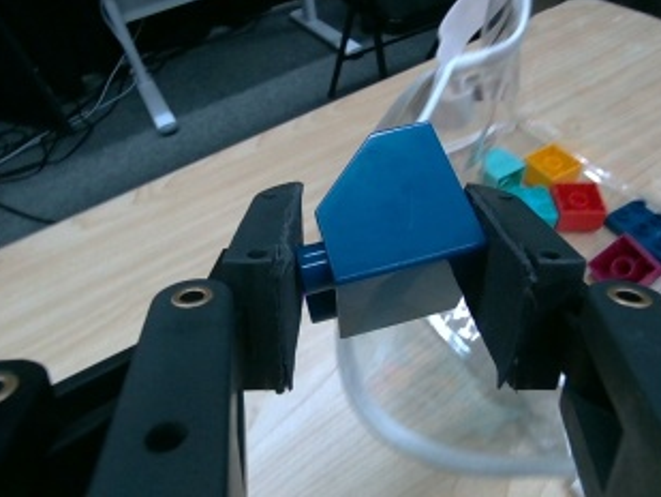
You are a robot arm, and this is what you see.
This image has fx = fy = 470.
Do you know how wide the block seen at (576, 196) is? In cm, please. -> 3.2
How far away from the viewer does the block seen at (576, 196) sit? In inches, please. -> 13.3
